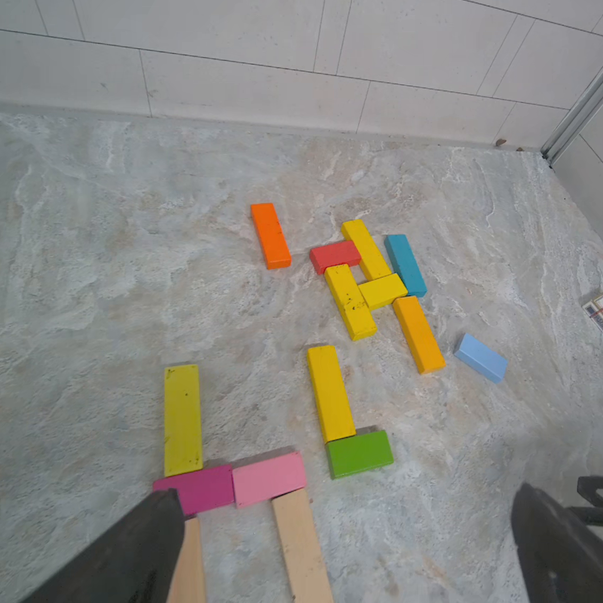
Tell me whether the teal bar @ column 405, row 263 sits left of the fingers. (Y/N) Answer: N
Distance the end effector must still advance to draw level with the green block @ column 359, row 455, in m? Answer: About 0.172 m
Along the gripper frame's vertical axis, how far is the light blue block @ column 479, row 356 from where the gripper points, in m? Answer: 0.162 m down
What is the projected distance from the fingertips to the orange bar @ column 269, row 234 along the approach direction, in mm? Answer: About 355 mm
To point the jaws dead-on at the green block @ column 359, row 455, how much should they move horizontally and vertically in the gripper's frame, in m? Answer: 0.009 m right, 0.183 m down
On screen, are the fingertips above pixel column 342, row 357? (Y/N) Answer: N
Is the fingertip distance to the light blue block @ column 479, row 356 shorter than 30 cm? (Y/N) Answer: N
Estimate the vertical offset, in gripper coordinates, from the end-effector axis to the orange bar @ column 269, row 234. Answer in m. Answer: 0.041 m down
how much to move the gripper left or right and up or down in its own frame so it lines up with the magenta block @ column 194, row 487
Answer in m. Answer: 0.125 m left, 0.169 m down
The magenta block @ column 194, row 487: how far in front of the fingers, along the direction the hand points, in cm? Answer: About 13.1 cm
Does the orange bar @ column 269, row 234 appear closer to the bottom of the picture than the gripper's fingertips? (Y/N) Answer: N
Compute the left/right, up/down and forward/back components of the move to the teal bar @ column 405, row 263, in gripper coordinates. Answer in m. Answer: 0.072 m right, 0.084 m down, 0.373 m forward
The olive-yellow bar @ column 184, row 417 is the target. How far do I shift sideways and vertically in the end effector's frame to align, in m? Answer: 0.145 m left, 0.140 m down
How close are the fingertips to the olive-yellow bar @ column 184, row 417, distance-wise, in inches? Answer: About 10.4 in
